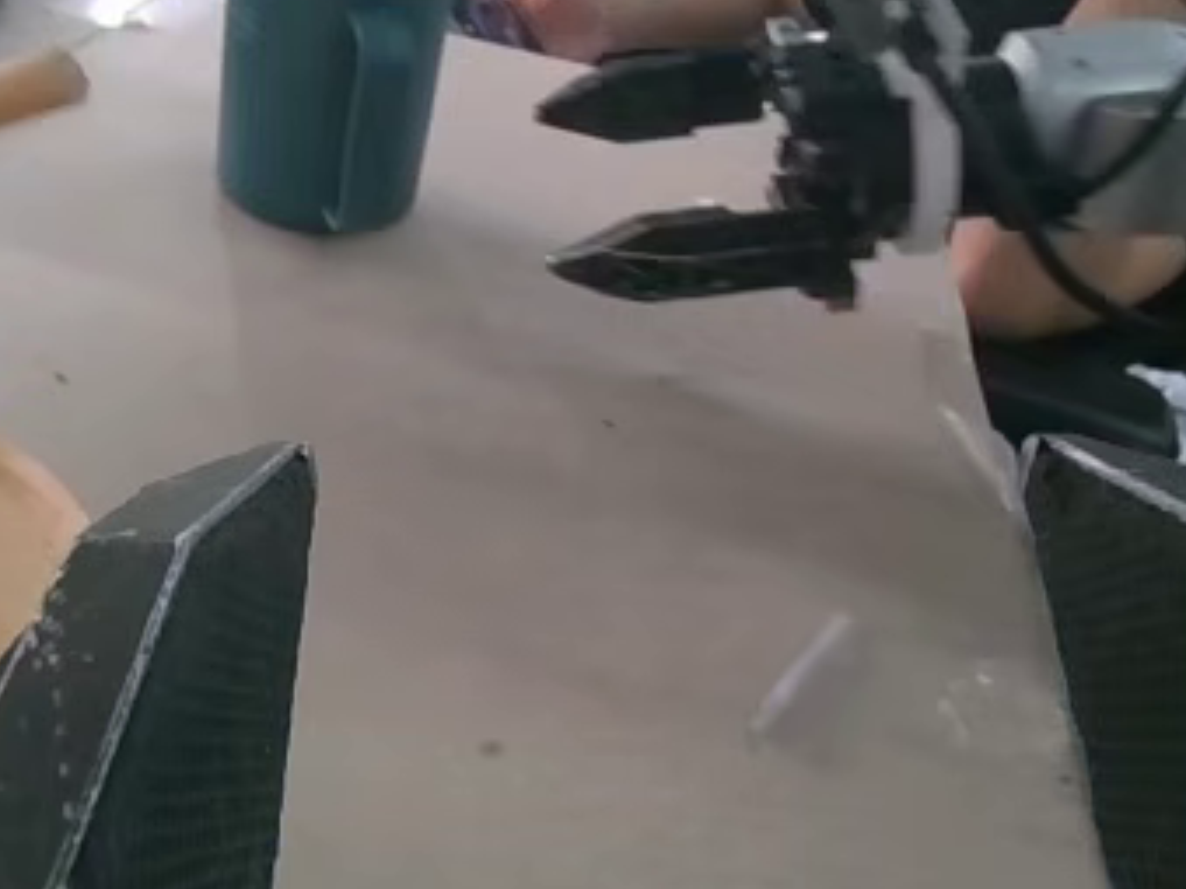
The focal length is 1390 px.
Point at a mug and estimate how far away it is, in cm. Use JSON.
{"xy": [341, 5], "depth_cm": 43.8}
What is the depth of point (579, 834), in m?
0.278
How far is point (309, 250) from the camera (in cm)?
48.5
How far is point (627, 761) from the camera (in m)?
0.299
